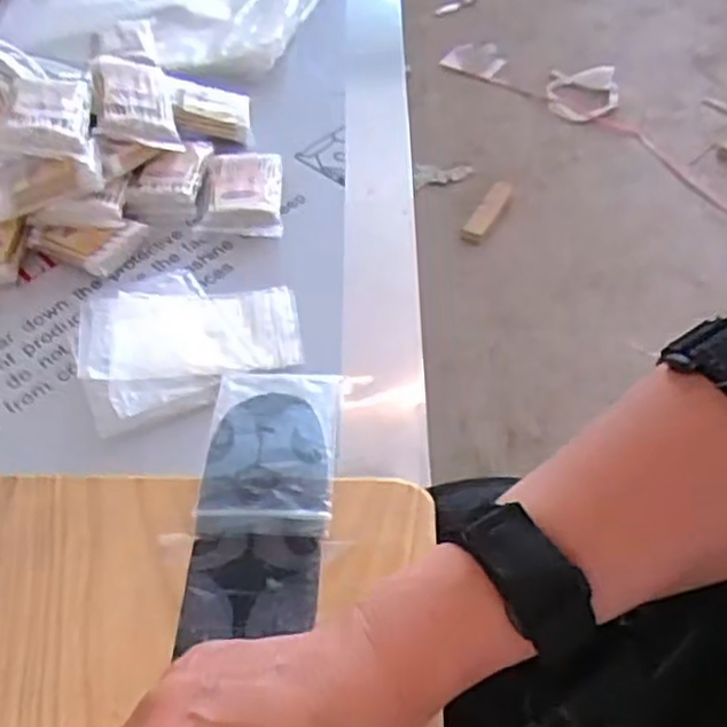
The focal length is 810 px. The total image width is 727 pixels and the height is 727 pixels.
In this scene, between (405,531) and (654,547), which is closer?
(654,547)

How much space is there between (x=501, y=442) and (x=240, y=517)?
2.495ft

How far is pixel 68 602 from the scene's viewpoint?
34.5 centimetres

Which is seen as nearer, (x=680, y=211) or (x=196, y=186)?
(x=196, y=186)

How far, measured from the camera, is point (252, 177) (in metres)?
0.613

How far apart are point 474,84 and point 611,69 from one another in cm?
25.1

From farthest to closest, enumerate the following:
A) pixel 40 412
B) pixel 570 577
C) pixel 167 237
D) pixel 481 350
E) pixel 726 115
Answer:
1. pixel 726 115
2. pixel 481 350
3. pixel 167 237
4. pixel 40 412
5. pixel 570 577

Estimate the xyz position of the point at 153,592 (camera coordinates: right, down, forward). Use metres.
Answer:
(-0.095, 0.103, 0.350)

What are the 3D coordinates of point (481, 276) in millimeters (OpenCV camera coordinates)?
(175, -128, 1243)

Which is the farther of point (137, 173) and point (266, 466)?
point (137, 173)

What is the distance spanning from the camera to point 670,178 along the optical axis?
54.77 inches

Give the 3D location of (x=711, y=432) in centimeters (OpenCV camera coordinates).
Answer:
(11.4, 2.3, 27.4)

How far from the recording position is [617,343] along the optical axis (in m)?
1.159

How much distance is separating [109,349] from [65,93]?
0.696 feet

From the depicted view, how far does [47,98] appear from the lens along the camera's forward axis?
57.5cm

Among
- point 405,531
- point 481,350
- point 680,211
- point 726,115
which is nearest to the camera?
point 405,531

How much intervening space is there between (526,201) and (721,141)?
38.2 centimetres

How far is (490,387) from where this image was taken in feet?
3.651

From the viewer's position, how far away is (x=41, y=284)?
565 mm

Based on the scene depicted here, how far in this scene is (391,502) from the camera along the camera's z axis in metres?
0.384

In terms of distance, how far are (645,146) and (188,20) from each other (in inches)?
37.24

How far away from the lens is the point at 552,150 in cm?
148.4

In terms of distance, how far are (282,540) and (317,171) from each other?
370mm
